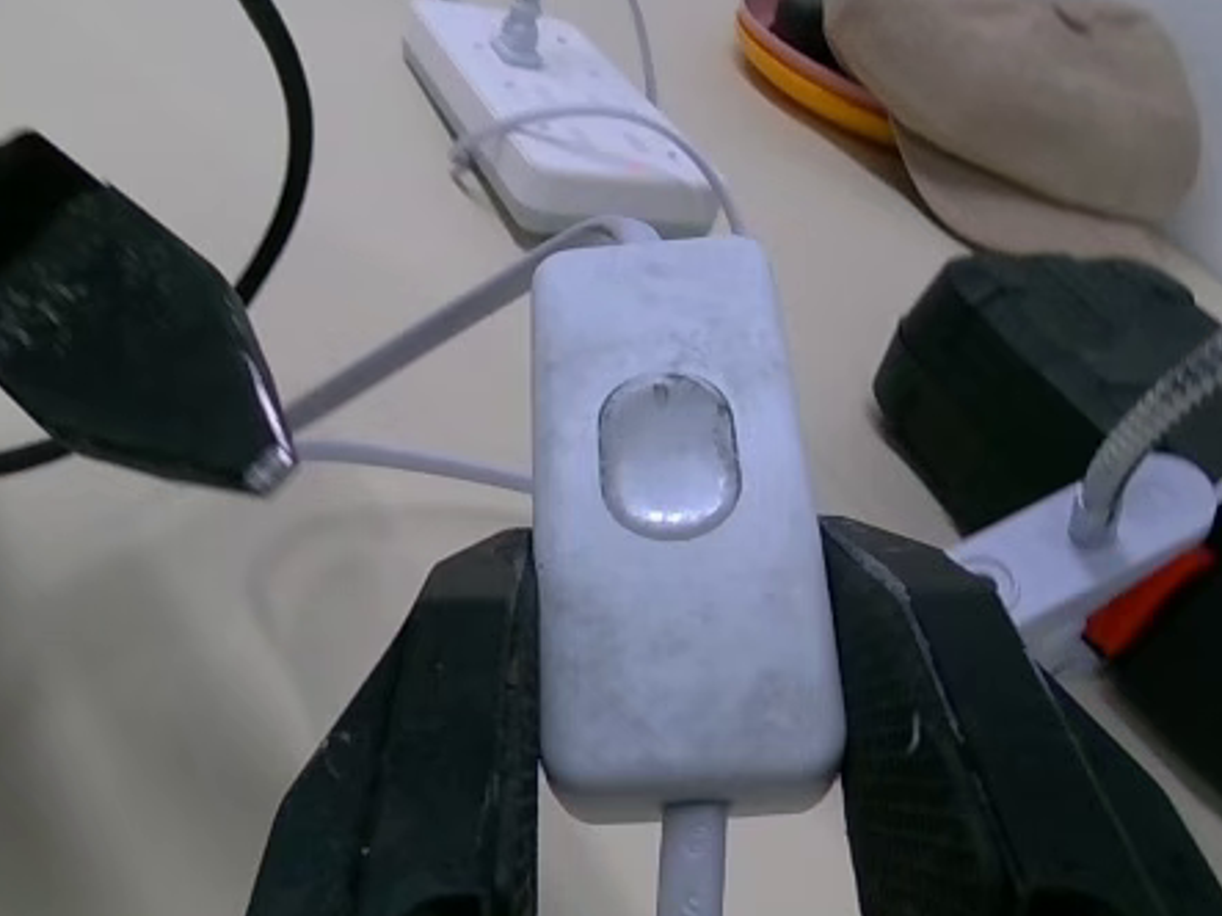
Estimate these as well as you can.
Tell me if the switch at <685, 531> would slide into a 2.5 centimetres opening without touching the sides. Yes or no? yes
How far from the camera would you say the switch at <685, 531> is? 91 millimetres
